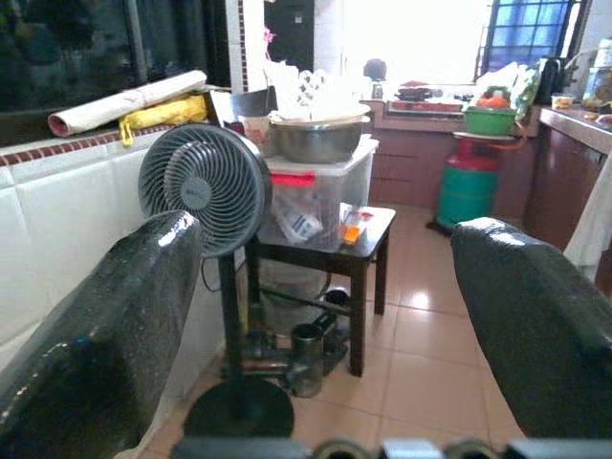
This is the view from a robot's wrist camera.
Q: Is point x=84, y=149 at a shallower depth than point x=253, y=262? Format: JSON
A: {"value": true}
Q: What's farther from the viewpoint: point x=356, y=251 or point x=255, y=100? Format: JSON
A: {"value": "point x=255, y=100"}
Q: I'm checking: point x=247, y=118 further than 400 millimetres from the camera? Format: JSON
A: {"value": true}
Q: Point x=243, y=68 vs point x=249, y=219: is the first one farther from the camera? Format: JSON
A: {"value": true}
Q: Distance between point x=255, y=100 and point x=356, y=251 please
(in mm) Format: JSON
A: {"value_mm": 578}
Q: How much is the distance from point x=247, y=118 to point x=84, y=149? (in mm) Format: JSON
A: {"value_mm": 481}
